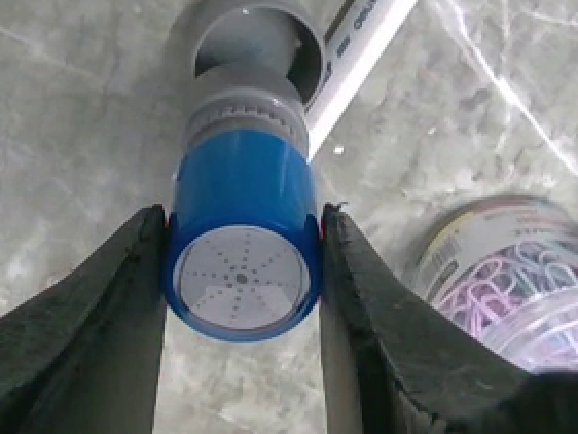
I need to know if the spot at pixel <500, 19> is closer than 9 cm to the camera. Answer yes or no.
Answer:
no
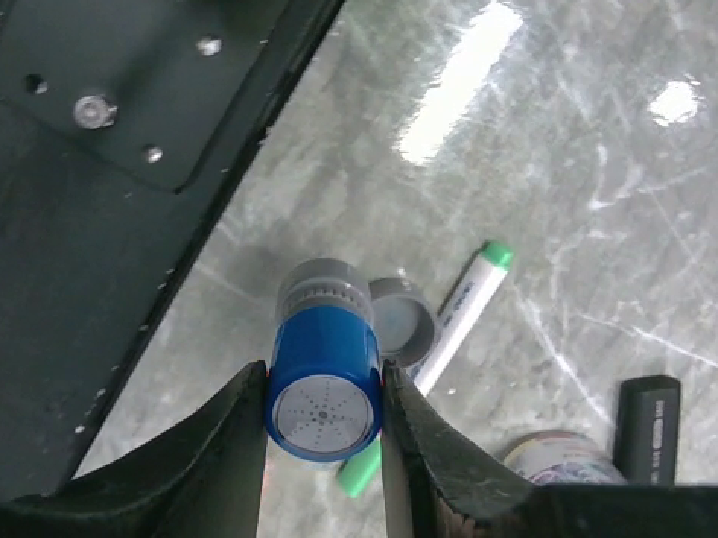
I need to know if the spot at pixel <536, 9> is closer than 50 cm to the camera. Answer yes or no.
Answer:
yes
